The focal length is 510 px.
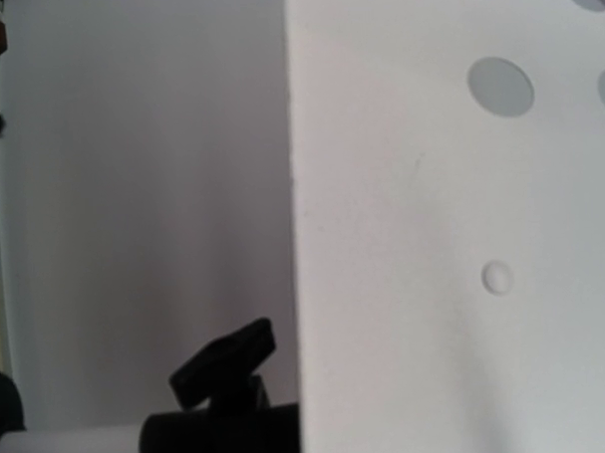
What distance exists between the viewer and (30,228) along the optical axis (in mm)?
656

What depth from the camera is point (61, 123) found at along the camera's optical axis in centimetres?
67.9

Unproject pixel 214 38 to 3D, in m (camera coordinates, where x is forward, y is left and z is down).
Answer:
(0.680, 0.122, -0.263)

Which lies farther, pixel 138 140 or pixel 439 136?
pixel 138 140

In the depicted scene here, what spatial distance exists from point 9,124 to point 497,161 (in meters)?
0.76

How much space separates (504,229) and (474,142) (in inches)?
0.91

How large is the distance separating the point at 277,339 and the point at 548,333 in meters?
0.51

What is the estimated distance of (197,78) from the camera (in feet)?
2.20

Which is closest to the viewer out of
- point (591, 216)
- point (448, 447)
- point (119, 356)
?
point (448, 447)

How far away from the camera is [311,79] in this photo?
4.83 inches

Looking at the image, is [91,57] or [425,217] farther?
[91,57]

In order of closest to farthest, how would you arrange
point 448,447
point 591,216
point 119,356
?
point 448,447, point 591,216, point 119,356

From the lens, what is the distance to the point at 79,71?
2.271ft

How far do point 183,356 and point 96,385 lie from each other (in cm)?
12.8

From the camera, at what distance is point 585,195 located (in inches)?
4.73

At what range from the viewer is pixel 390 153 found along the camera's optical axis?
0.12m

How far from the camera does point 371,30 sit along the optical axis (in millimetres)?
129

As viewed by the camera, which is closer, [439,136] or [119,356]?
[439,136]

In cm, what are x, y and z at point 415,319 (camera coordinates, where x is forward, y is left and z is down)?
(10.5, -2.4, 2.0)

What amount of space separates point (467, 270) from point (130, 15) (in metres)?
0.73

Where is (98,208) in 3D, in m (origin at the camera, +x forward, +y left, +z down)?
(0.651, 0.273, -0.024)

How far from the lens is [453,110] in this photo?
124mm

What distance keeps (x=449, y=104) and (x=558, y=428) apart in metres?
0.08
